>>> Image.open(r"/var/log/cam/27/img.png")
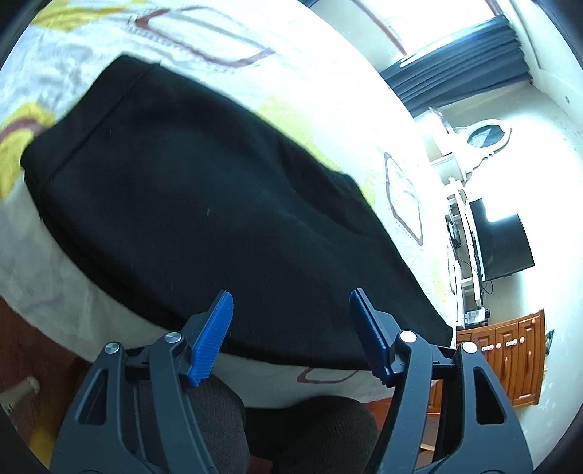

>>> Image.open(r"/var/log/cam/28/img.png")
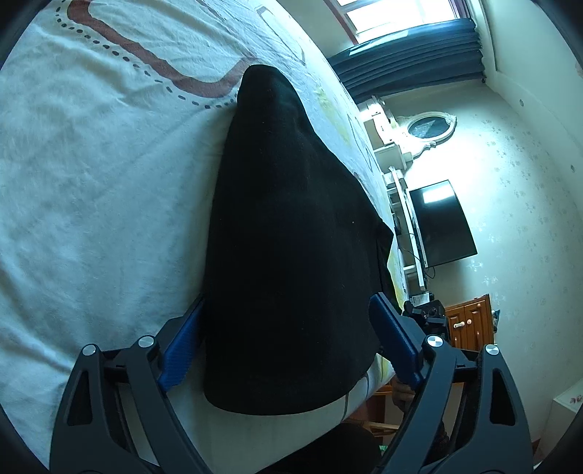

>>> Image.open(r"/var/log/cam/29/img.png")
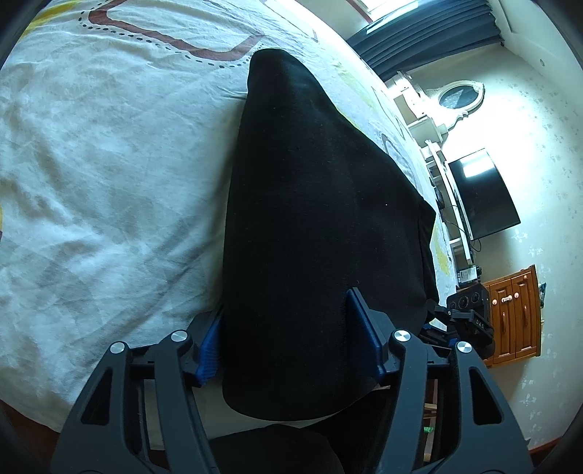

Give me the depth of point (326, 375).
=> 0.089 meters
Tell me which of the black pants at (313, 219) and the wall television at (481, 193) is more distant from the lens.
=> The wall television
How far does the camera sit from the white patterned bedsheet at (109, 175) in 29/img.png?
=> 0.080 meters
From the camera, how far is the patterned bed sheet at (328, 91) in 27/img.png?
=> 0.376 meters
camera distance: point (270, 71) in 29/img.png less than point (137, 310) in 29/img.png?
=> No
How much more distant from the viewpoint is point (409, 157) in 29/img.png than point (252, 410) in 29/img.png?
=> 0.541 meters
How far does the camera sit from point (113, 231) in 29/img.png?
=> 0.078 meters
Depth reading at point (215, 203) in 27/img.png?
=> 0.146 meters
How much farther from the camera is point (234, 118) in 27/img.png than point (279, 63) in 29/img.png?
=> 0.030 meters
